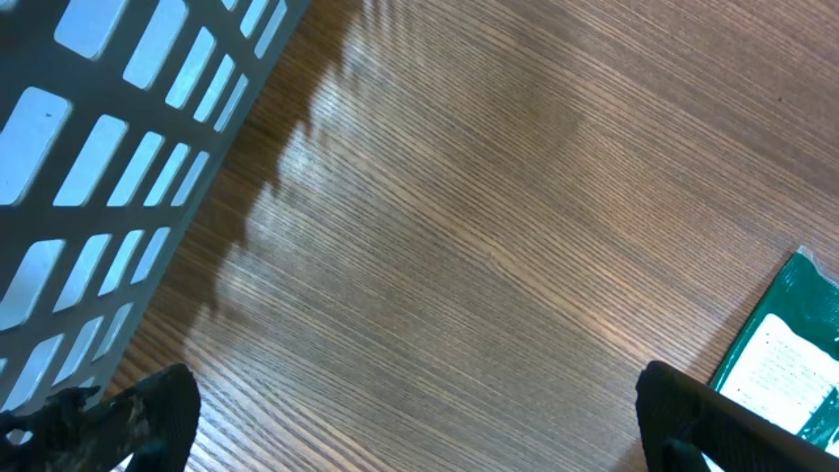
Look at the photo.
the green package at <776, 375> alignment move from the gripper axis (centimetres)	right: 20.0 and down: 10.1
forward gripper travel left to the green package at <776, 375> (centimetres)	10.8
